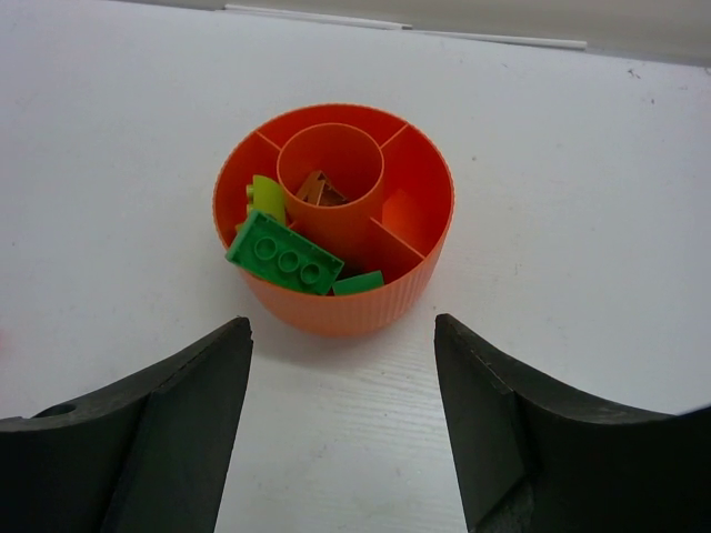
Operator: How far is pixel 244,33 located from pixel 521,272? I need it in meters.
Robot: 0.398 m
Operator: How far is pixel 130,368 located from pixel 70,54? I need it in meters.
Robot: 0.380 m
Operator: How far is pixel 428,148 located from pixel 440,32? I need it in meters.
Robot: 0.287 m
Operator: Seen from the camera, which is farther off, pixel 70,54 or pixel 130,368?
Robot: pixel 70,54
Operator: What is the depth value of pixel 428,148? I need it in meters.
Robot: 0.292 m
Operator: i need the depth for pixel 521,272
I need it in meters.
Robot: 0.350 m
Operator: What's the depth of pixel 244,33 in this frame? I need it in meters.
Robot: 0.491 m
